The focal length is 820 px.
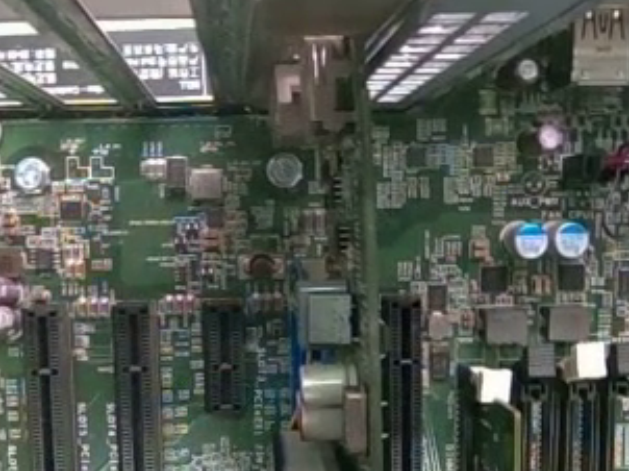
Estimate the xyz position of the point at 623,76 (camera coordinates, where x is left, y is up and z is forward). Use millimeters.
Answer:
(-67, 35, 184)

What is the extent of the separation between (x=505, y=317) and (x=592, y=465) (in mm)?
43

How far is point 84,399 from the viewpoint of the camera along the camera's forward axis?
0.189 meters

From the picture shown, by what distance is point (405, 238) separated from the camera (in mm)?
196

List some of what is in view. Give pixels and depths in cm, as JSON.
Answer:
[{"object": "motherboard", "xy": [213, 301], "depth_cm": 19.1}]

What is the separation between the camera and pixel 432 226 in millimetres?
196

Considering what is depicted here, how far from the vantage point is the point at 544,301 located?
199 millimetres

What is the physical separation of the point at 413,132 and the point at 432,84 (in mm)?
33

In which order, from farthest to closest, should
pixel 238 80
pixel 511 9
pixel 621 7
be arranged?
pixel 621 7 → pixel 238 80 → pixel 511 9

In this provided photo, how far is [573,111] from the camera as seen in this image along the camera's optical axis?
0.198 metres

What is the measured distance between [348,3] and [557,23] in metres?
0.031

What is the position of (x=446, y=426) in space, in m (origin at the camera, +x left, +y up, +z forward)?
(-0.032, -0.046, 0.197)

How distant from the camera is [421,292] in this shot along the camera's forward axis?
0.643ft

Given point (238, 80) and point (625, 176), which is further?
point (625, 176)

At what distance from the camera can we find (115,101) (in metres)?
0.179

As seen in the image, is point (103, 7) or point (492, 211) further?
point (492, 211)

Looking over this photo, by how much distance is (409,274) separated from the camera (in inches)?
7.71

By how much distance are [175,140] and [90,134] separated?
2.0cm
